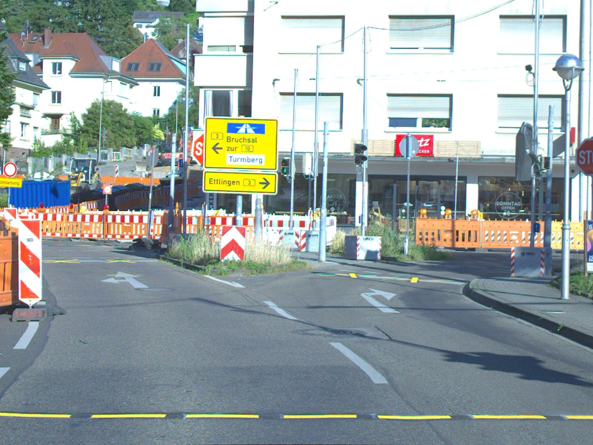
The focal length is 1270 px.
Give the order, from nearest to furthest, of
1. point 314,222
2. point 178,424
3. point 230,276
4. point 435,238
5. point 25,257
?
point 178,424
point 25,257
point 230,276
point 435,238
point 314,222

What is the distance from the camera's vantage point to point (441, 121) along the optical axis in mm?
48851

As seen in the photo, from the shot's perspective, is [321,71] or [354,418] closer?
[354,418]

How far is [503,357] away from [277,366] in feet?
8.30

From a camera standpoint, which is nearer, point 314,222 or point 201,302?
point 201,302

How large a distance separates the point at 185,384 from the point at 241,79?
133 feet

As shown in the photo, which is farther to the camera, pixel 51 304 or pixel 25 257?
pixel 51 304

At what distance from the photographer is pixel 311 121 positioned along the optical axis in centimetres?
4968

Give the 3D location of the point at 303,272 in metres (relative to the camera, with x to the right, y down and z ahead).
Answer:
(0.15, 1.06, 27.44)

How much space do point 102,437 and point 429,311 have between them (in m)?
10.8

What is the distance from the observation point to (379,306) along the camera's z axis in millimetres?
19283

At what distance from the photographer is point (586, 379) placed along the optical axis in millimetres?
11467

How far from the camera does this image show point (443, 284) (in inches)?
976

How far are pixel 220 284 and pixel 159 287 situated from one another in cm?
130

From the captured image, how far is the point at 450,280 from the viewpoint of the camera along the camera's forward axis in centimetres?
2585

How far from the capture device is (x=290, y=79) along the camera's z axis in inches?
1947

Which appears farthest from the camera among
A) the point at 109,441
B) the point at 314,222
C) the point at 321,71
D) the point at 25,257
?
the point at 321,71

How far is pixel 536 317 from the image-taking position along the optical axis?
17249 mm

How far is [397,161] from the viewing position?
47838 mm

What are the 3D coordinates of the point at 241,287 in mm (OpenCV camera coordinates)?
(-975, 1133, 22338)

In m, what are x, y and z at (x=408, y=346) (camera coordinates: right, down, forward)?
(1.21, 1.33, 13.71)

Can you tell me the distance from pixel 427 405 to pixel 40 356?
14.2 ft

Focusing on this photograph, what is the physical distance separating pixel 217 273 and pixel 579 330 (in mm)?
12348
